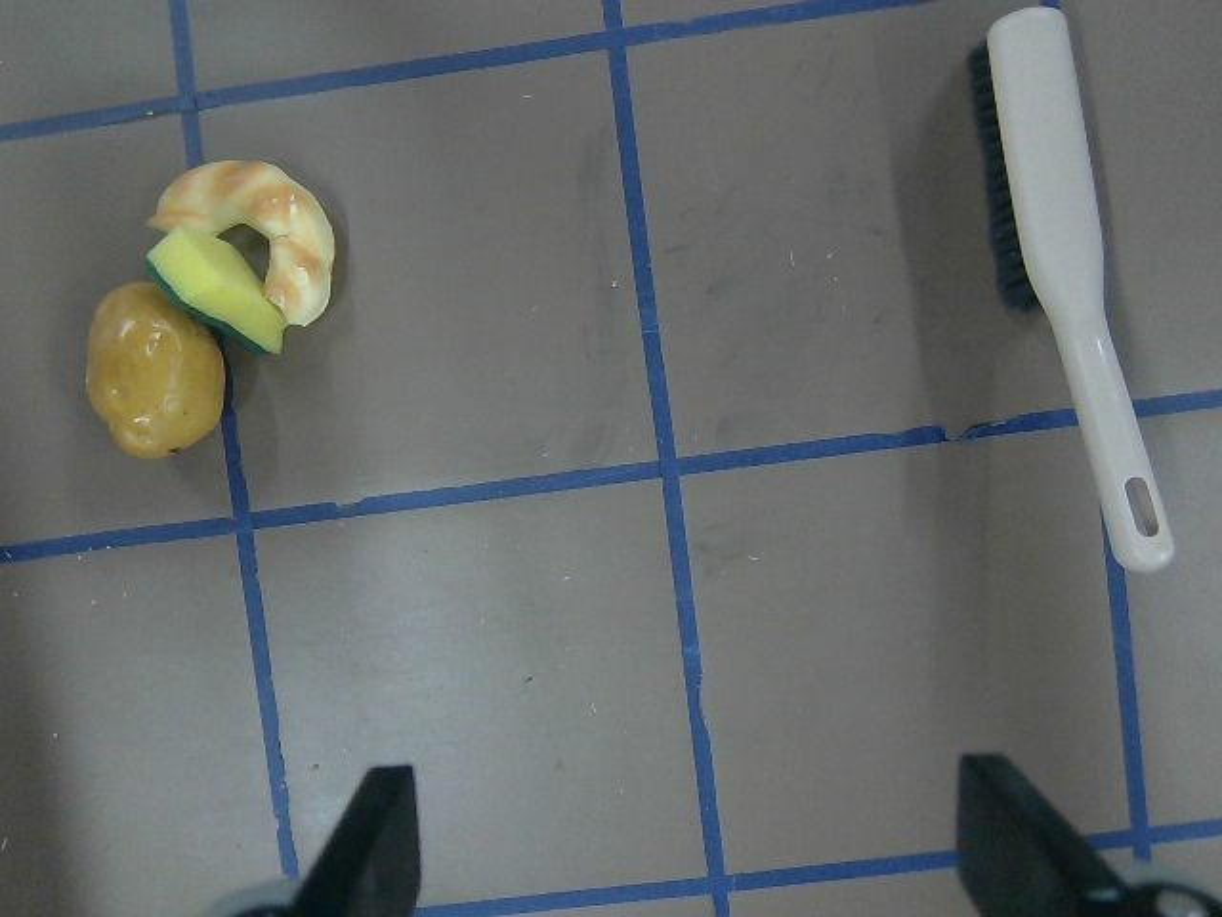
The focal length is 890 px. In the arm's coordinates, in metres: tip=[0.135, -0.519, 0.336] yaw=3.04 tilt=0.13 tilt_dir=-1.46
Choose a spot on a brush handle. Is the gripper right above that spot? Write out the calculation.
Brush handle: at (1142, 545)
Where the gripper would land: (660, 580)
Offset right in the picture: about 0.218 m
Offset up in the picture: about 0.021 m
Picture right, in the arm's axes = (cos(yaw), sin(yaw)) = (cos(3.04), sin(3.04)) = (-0.995, 0.101)
Picture up, in the arm's axes = (-sin(yaw), cos(yaw)) = (-0.101, -0.995)
Move = offset right * picture right + offset up * picture up = 0.218 * (-0.995, 0.101) + 0.021 * (-0.101, -0.995) = (-0.219, 0.001) m
New position = tip + move = (0.135, -0.519) + (-0.219, 0.001) = (-0.084, -0.518) m
Length of the move = sqrt((-0.219)^2 + 0.001^2) = 0.219 m
Lined up (within 0.02 m)? 0.219 >= 0.02, so no
